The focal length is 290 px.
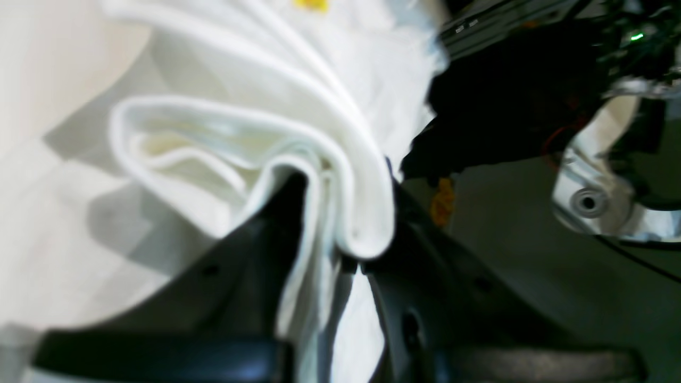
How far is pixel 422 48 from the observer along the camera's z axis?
0.40 meters

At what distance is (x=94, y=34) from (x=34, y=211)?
9.1 centimetres

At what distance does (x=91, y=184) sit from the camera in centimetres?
13.1

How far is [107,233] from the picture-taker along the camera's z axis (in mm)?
133

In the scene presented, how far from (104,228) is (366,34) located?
291mm

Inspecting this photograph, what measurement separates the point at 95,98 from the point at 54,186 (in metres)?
0.05

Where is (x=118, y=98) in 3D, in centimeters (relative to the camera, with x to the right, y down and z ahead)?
(-11.5, -4.9, 14.5)

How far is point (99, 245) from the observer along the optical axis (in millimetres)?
130

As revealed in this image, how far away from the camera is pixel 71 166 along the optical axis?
12.7cm

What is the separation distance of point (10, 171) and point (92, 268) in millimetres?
49

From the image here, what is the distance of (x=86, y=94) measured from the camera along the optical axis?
13.6 centimetres

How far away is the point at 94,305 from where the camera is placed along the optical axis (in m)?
0.13

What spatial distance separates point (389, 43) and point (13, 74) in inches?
12.68

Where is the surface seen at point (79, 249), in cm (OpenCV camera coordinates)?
(-11.7, 2.4, 12.5)

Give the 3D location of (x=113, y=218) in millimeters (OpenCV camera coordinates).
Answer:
(-109, 11, 135)

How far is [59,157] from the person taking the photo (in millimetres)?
125

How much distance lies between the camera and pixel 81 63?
13.6 centimetres
